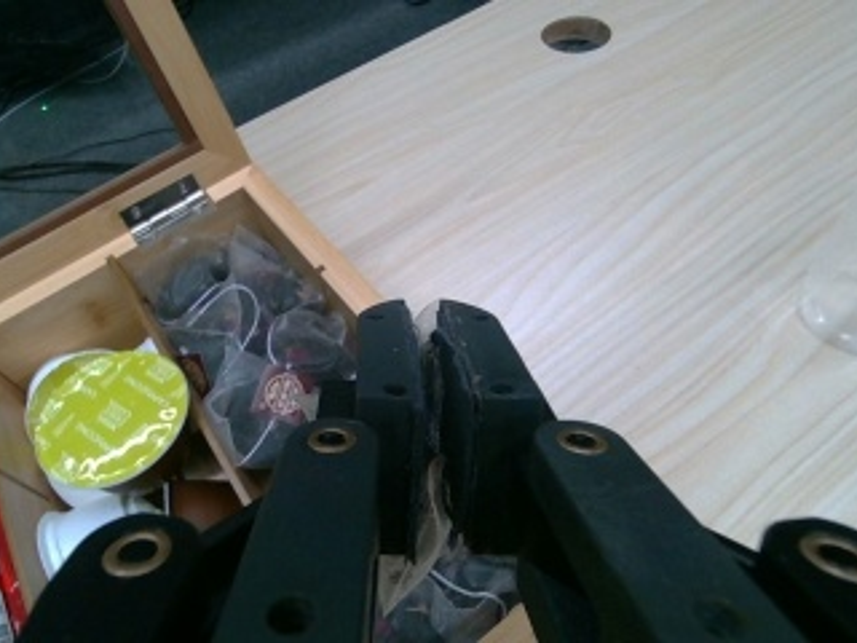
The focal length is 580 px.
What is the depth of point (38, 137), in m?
1.663
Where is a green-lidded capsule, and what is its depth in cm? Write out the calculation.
Position in the image: (105, 416)
Edges: (32, 441), (188, 402)
Size in the image = sqrt((188 - 32)^2 + (441 - 402)^2) = 161 px
Actual size ≈ 5.4 cm
Depth = focal length * actual size / size in the image = 580 * 5.4 / 161 = 19.5 cm
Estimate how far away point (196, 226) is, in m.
0.271
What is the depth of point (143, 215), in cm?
26.9
